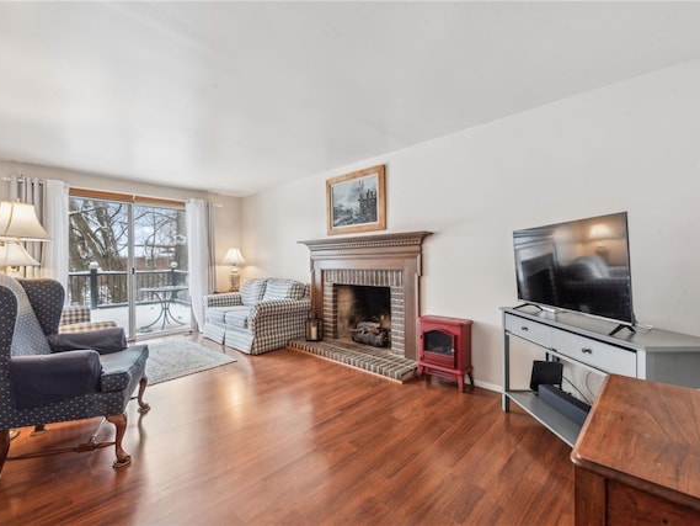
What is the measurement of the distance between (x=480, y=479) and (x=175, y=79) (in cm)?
294

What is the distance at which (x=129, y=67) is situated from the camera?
1843 millimetres

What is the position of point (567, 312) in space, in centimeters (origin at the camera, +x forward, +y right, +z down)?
(219, 145, 33)

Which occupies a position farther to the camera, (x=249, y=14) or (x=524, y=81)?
(x=524, y=81)

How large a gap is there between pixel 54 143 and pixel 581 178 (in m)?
4.61

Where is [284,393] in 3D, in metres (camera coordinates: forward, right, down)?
(2.68, -0.56, 1.11)

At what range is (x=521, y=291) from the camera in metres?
2.48

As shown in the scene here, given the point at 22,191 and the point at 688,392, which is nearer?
the point at 688,392

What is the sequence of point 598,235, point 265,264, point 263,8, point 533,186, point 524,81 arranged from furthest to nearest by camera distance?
point 265,264, point 533,186, point 524,81, point 598,235, point 263,8

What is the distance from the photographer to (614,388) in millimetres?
939

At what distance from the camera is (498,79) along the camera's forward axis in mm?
2128

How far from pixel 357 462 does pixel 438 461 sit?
0.46 m

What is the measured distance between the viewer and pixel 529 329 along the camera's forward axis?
220cm

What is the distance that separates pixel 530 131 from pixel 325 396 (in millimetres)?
2693

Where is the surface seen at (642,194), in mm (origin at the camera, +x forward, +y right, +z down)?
(2127, 1869, -440)

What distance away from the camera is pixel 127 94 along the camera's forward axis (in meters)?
2.13

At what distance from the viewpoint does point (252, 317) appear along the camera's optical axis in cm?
377

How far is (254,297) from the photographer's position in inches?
185

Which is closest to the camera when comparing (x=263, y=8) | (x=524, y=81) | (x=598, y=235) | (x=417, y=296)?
(x=263, y=8)

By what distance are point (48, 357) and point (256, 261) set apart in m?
3.77

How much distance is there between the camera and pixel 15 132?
2685mm

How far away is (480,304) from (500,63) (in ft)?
6.05
